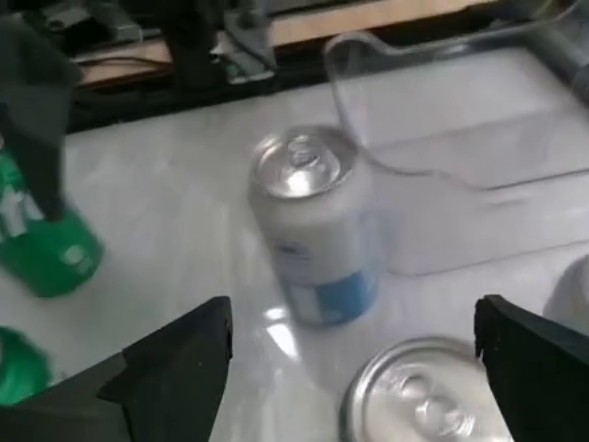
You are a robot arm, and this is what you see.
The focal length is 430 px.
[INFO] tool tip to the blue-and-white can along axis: 10.9cm
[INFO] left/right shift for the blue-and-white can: left: 1.1cm
